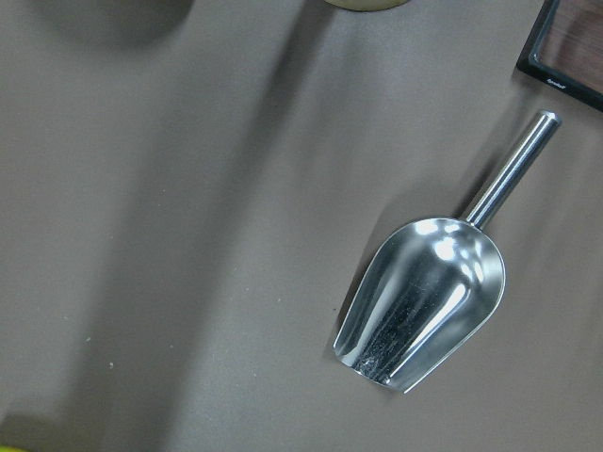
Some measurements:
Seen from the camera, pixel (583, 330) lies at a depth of 37 cm.
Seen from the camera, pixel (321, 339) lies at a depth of 35 cm.
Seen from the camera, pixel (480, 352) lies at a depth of 36 cm.
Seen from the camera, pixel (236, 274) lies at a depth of 35 cm.
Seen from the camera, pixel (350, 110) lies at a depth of 35 cm.
